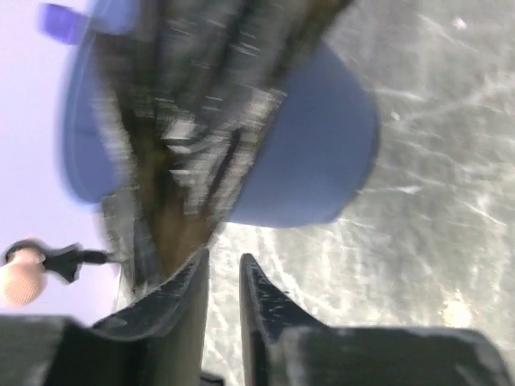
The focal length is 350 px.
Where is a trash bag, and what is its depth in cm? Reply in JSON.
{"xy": [189, 94], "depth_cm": 19.2}
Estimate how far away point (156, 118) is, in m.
0.19
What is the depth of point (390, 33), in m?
0.41
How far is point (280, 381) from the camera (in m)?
0.04
